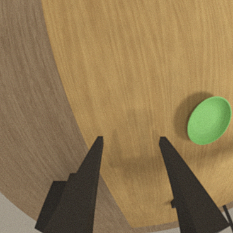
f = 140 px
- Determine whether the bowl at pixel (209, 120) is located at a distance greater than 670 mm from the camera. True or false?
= false
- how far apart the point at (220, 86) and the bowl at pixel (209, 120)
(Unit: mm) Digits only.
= 86
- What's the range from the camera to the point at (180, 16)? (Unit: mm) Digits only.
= 184
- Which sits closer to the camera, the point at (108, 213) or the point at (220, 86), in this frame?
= point at (220, 86)
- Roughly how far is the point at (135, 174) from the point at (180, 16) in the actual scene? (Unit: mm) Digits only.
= 406
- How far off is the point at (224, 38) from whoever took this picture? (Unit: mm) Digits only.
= 187
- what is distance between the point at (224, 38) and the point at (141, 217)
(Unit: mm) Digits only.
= 770
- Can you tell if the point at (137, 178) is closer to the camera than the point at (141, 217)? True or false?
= true
